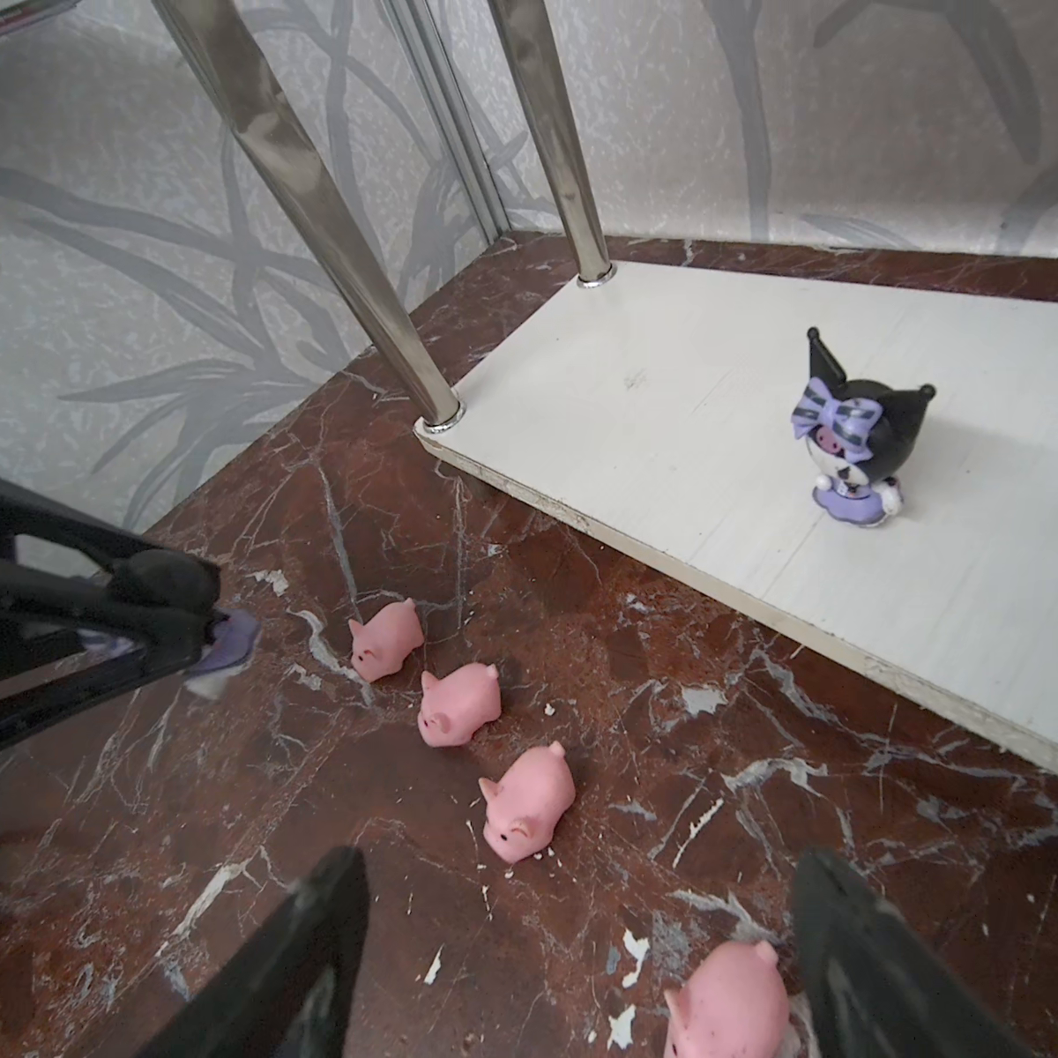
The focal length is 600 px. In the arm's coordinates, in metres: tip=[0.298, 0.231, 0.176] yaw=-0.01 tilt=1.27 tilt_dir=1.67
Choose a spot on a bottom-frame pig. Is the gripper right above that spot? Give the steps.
Bottom-frame pig: pixel (732, 1003)
Spot straight below the gripper: (712, 1022)
Offset right in the image: about 0.007 m
Offset up in the image: about 0.004 m
Image right, in the arm's axes = (cos(yaw), sin(yaw)) = (cos(-0.01), sin(-0.01)) = (1.000, -0.010)
Image up, in the arm's axes = (-sin(yaw), cos(yaw)) = (0.010, 1.000)
Move = offset right * image right + offset up * image up = 0.007 * (1.000, -0.010) + 0.004 * (0.010, 1.000) = (0.007, 0.004) m
Target = tip + move = (0.298, 0.231) + (0.007, 0.004) = (0.305, 0.235) m
Distance to move = sqrt(0.007^2 + 0.004^2) = 0.008 m
Lined up (within 0.02 m)? 0.008 < 0.02, so yes
